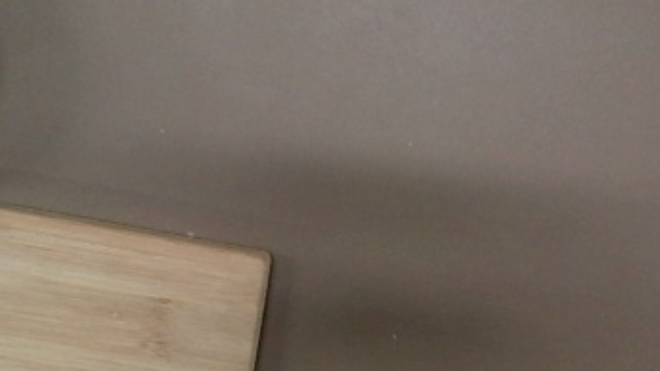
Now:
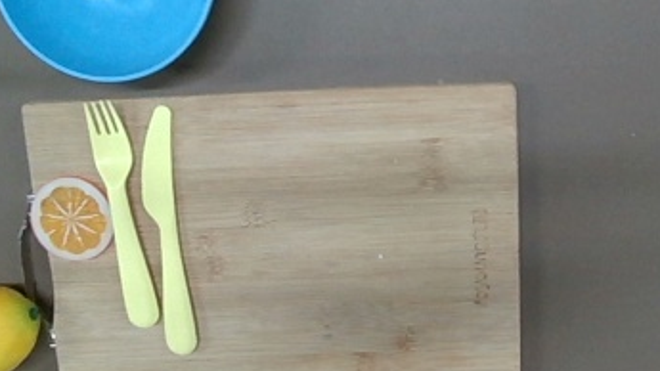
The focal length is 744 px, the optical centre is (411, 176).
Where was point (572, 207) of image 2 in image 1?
out of view
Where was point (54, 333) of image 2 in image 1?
out of view
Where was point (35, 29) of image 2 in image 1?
out of view
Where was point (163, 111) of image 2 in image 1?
out of view
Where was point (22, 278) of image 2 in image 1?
out of view
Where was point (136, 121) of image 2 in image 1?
out of view
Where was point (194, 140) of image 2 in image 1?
out of view
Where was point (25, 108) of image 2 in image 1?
out of view
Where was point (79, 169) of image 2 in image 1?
out of view
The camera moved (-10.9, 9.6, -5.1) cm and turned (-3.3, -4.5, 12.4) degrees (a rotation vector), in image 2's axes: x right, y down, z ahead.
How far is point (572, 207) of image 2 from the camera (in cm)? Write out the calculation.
In image 1: out of view, so can't triangulate
Depth by eye: about 51.6 cm
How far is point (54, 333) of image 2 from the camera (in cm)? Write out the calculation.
In image 1: out of view, so can't triangulate
Depth by eye: about 51.9 cm
